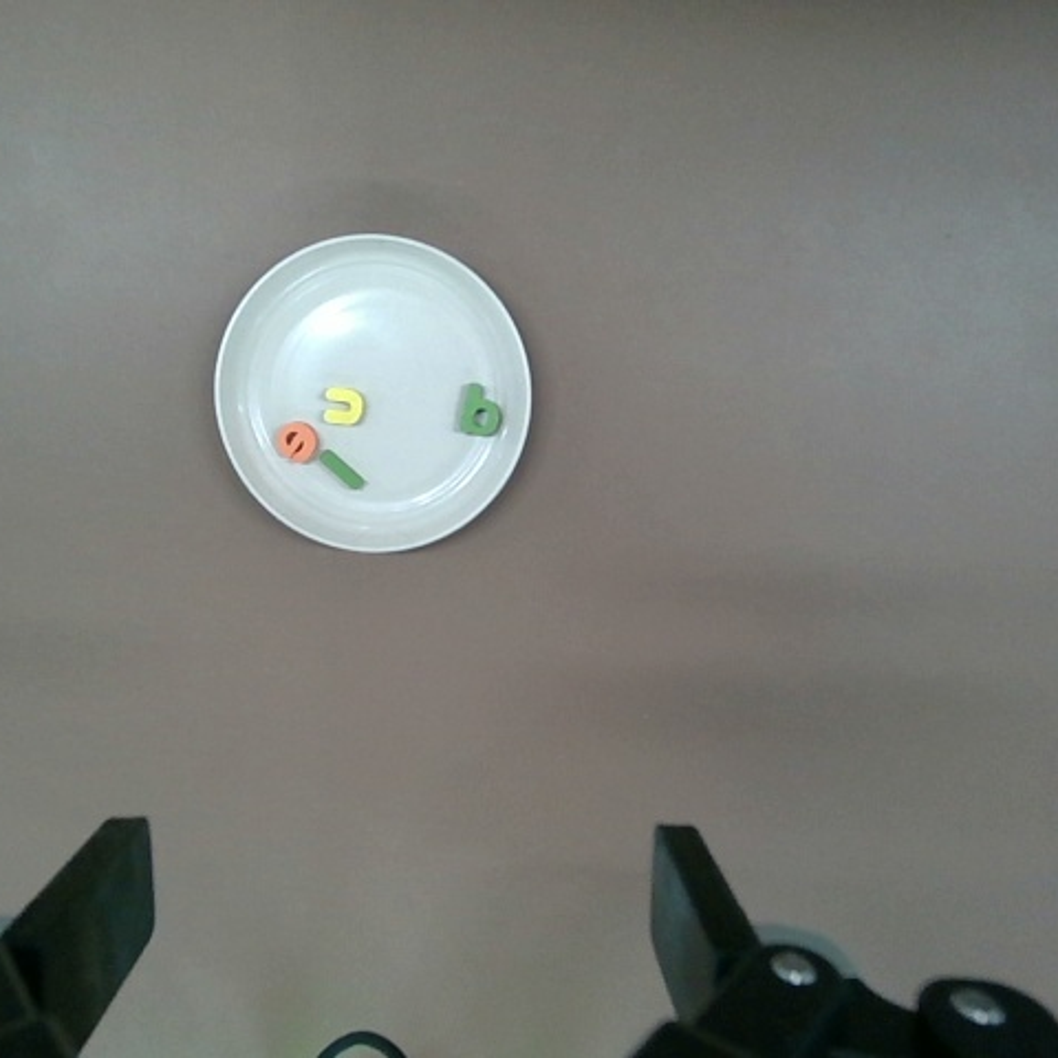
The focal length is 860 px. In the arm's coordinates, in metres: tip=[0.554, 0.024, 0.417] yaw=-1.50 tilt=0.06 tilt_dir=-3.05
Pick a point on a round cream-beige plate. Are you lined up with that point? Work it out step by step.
Round cream-beige plate: pixel (419, 285)
Where the gripper would land: (442, 517)
Offset right in the picture ≈ -0.012 m
Offset up in the picture ≈ 0.147 m
Picture right, in the arm's axes = (cos(yaw), sin(yaw)) = (cos(-1.50), sin(-1.50)) = (0.071, -0.997)
Picture up, in the arm's axes = (-sin(yaw), cos(yaw)) = (0.997, 0.071)
Move = offset right × picture right + offset up × picture up = -0.012 × (0.071, -0.997) + 0.147 × (0.997, 0.071) = (0.146, 0.022) m
Goal = tip + move = (0.554, 0.024) + (0.146, 0.022) = (0.700, 0.046) m
Length of the move = √(0.146² + 0.022²) = 0.148 m
Lined up (within 0.02 m)? 0.148 ≥ 0.02, so no
